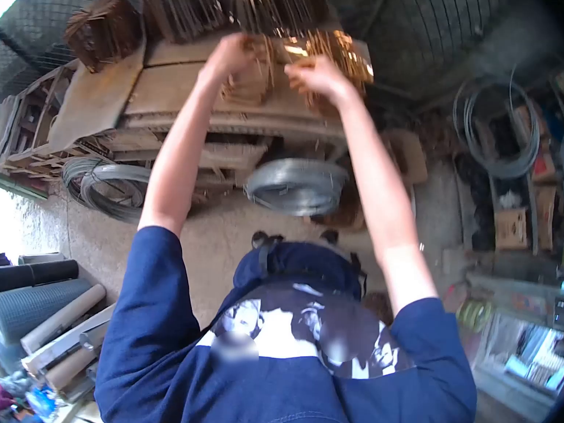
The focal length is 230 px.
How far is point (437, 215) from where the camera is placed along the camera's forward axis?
65.30 inches

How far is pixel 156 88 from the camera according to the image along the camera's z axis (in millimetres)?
463

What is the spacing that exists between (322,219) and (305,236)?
0.557 ft

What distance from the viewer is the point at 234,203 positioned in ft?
4.847

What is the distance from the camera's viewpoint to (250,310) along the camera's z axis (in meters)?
0.244

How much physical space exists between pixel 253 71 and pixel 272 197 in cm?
56.8

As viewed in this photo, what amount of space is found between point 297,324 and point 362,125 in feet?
0.884

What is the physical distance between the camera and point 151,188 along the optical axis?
263 millimetres

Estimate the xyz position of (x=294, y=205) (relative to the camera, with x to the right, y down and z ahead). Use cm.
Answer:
(5.4, -2.5, 98.0)

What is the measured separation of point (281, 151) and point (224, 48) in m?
0.523

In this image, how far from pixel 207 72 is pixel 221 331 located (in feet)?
1.150

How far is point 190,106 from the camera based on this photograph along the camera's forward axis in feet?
0.915

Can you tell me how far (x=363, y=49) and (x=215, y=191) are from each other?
122.2cm

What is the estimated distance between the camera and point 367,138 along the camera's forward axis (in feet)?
0.954

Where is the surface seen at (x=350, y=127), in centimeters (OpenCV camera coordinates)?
(10.3, -12.4, 30.7)

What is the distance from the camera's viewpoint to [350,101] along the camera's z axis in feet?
0.944

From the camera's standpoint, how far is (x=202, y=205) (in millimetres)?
1461

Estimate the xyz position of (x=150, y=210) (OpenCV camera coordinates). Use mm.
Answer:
(-172, -1, 258)
